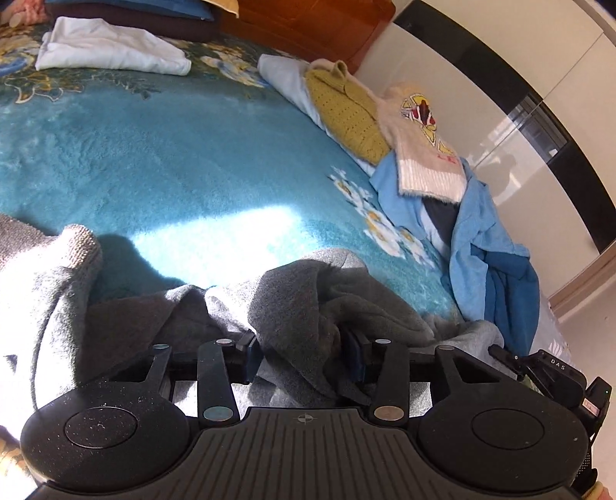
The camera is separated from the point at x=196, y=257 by 7.7 in.
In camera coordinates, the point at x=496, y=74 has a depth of 46.7 in.
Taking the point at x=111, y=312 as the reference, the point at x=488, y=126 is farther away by 48.9 in.
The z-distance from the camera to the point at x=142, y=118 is 9.8 in.
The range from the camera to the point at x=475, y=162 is 58.8 in.
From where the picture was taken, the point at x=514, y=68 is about 43.1 in away.
